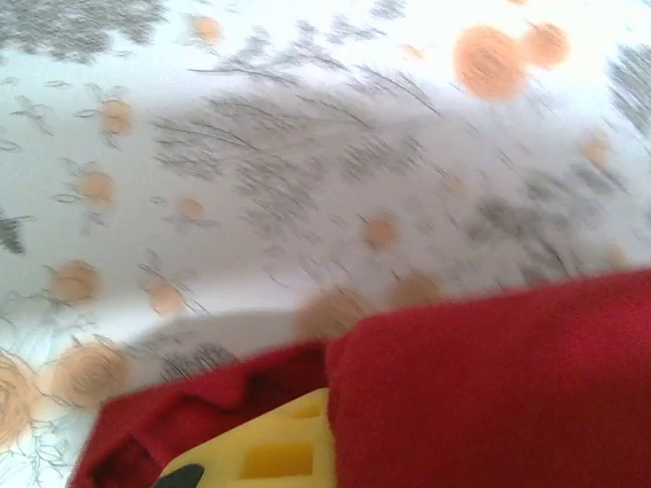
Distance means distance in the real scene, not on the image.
distance from the point at (x=455, y=186) to the point at (x=250, y=253) is roughly 4.4 inches
Relative to the camera, the point at (x=49, y=56) sits at a depth of 8.2 inches.
The distance between the lens and the point at (x=455, y=186) is 9.1 inches.
The estimated distance from the point at (x=287, y=94) to the point at (x=49, y=56) is 4.4 inches.
Between the point at (x=391, y=108) and the point at (x=585, y=87), the distance is 4.8 inches.
From the camera's viewpoint, the closer of the point at (x=47, y=282) and the point at (x=287, y=94) is the point at (x=47, y=282).
The point at (x=391, y=108) has a depth from the camera of 9.2 inches.
The z-distance from the camera to the point at (x=585, y=87) is 10.1 inches.
